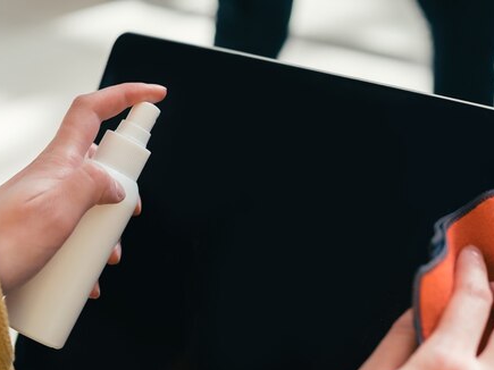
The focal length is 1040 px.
What's the range from the camera to the spray bottle nozzle in millimeters? Answer in JSON.
Answer: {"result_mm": 598}
What's the camera's distance to point (260, 140) in millimeters? Answer in JSON.
Answer: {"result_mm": 646}
Give me the range from the camera to the white plastic bottle at (88, 241). In millimeters, please. Answer in JSON.
Answer: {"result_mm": 590}
i need the depth for point (308, 119)
In millimeters, please. Answer in JSON.
Answer: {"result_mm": 632}
Please verify whether the lens is less than 300 millimeters from point (236, 351). Answer in JSON.
Answer: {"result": false}
How far away does point (235, 221) sit from the point where this was shot in millimeters? Answer in JSON.
Answer: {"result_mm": 645}
